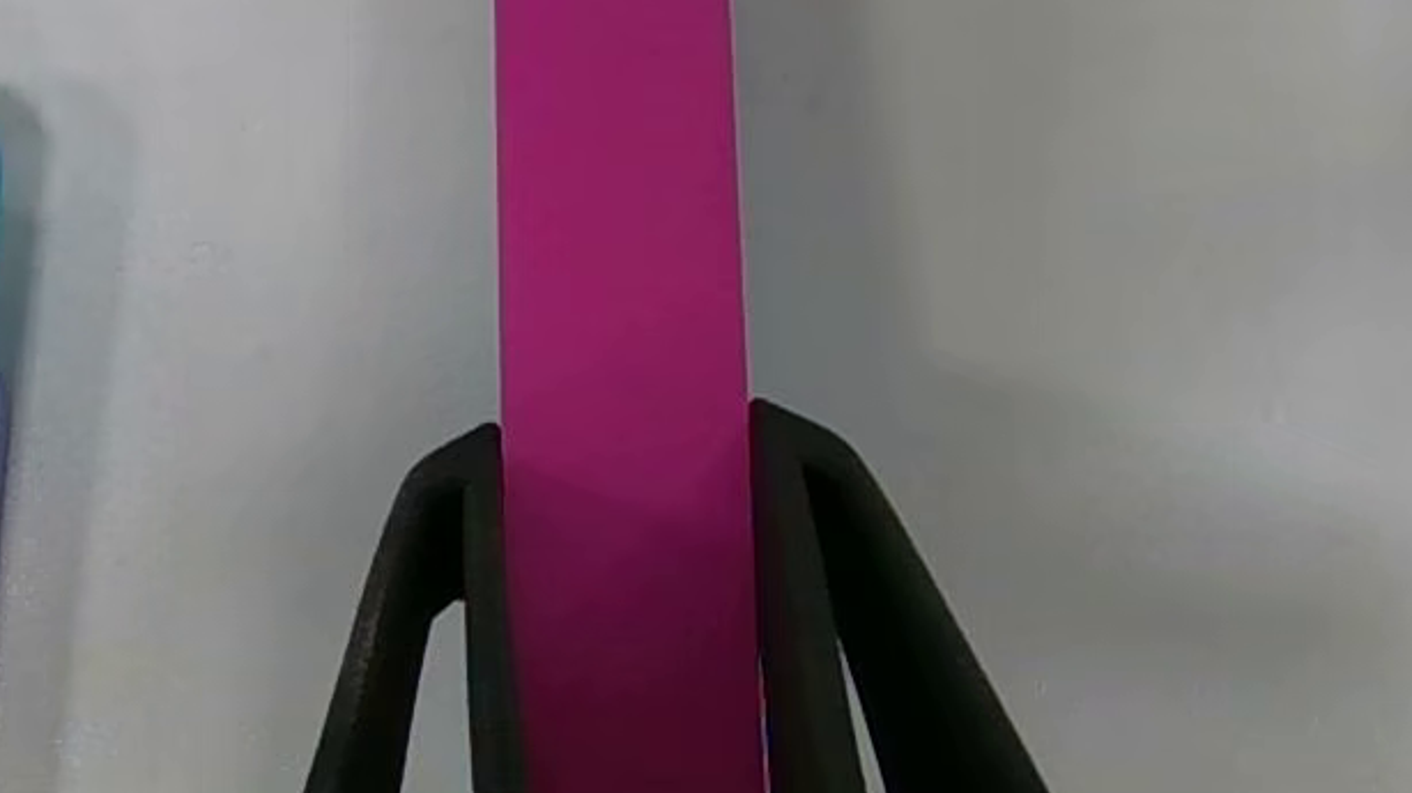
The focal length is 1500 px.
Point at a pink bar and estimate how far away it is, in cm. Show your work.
Pixel: (635, 493)
Opposite edges: (505, 494), (751, 483)
Size in pixels = sqrt((751 - 505)^2 + (494 - 483)^2) = 246 px
Physical size ≈ 2.0 cm
Distance from the camera = focal length * physical size / size in pixels = 1500 * 2.0 / 246 = 12.2 cm
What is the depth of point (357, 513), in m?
0.141
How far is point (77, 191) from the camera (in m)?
0.146
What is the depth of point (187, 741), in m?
0.142
